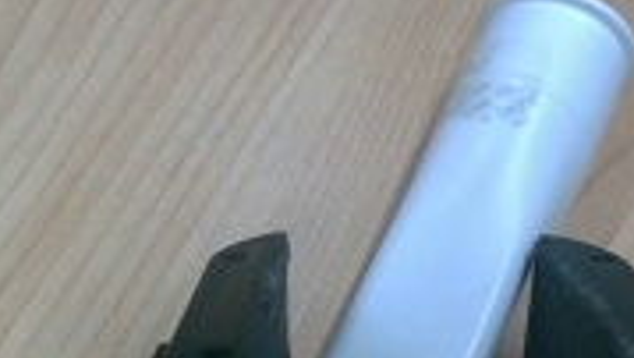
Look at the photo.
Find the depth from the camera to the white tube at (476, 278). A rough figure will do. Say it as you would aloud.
ten centimetres
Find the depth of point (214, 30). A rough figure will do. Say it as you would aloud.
sixteen centimetres
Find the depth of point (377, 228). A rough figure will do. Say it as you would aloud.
thirteen centimetres
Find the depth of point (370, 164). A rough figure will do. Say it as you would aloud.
fourteen centimetres
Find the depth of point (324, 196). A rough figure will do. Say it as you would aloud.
thirteen centimetres
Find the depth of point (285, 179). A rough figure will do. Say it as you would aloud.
fourteen centimetres
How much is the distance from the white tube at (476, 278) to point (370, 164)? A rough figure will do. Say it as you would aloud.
four centimetres
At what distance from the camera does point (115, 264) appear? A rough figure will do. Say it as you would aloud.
thirteen centimetres
